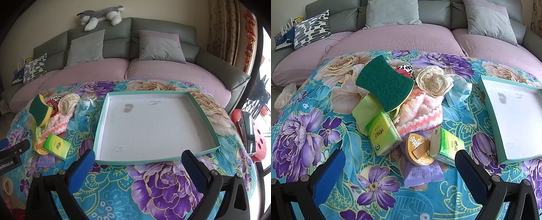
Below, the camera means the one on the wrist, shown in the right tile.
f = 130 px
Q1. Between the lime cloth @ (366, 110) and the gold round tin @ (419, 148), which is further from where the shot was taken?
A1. Probably the lime cloth.

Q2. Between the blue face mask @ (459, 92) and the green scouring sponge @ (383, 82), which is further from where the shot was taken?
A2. Probably the blue face mask.

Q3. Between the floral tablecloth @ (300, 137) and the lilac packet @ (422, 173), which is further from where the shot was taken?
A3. Probably the floral tablecloth.

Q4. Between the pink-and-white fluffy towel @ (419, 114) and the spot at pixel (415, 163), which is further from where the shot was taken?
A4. Probably the pink-and-white fluffy towel @ (419, 114).

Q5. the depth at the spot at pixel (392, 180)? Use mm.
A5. Somewhere near 180 mm.

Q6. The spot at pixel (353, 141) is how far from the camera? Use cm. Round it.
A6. About 23 cm from the camera.

